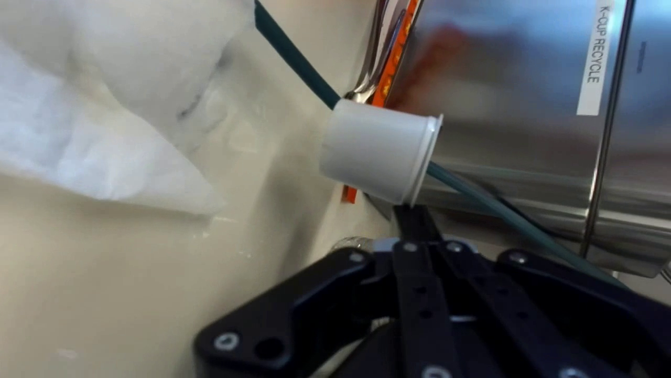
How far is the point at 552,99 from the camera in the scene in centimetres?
27.0

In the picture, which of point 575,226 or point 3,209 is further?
point 575,226

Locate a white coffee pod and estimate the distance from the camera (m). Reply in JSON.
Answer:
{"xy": [378, 149], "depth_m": 0.160}

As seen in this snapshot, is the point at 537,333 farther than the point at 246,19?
No

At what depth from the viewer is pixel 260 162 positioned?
0.228 m

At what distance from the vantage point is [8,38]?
0.113 m

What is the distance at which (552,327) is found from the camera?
0.082 metres

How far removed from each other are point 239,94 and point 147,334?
5.06 inches

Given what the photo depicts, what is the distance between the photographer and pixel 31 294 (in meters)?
0.141

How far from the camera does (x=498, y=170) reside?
0.890 ft

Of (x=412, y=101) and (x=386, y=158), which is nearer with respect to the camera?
(x=386, y=158)

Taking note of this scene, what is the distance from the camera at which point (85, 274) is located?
0.513 ft

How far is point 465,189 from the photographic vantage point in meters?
0.247

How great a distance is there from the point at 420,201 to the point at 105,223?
0.218m

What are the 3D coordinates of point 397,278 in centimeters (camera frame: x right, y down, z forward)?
(1.6, 2.4, 10.3)

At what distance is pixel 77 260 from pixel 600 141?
293mm

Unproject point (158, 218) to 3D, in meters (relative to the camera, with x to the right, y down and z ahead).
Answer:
(-0.084, 0.013, 0.179)

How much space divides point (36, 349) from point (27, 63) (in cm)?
10.4
